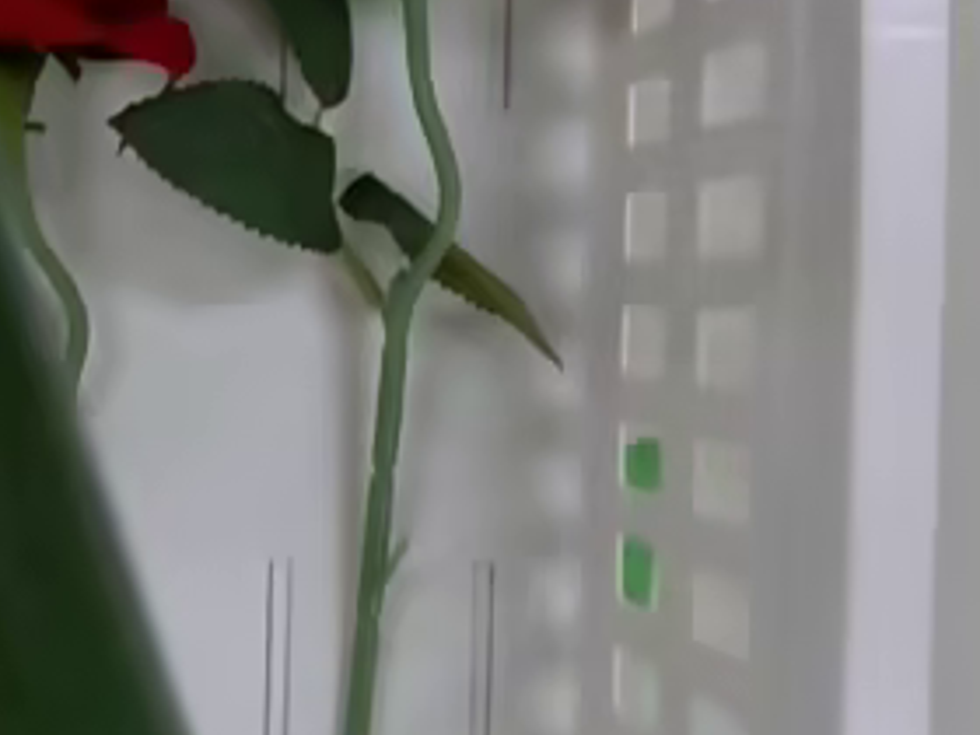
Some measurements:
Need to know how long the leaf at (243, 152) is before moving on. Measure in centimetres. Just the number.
4.3
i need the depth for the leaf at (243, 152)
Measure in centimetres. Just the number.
27.4
